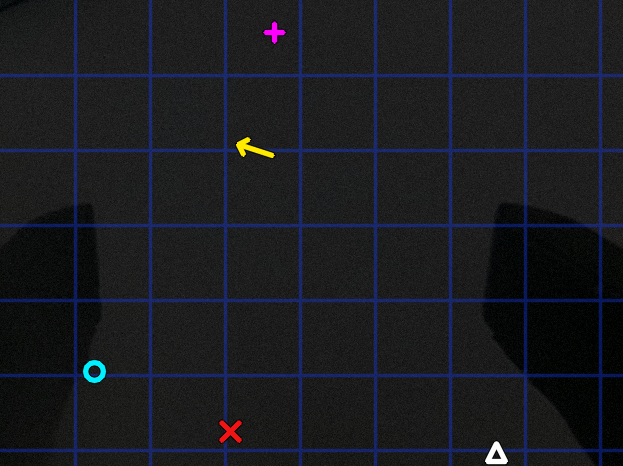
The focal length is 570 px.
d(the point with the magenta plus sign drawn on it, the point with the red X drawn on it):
8.4 inches
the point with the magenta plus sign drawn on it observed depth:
11.7 inches
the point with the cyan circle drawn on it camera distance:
6.5 inches
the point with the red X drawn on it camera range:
6.2 inches
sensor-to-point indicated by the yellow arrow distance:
9.3 inches
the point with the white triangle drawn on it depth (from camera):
6.2 inches
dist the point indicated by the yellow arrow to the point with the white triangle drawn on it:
5.7 inches
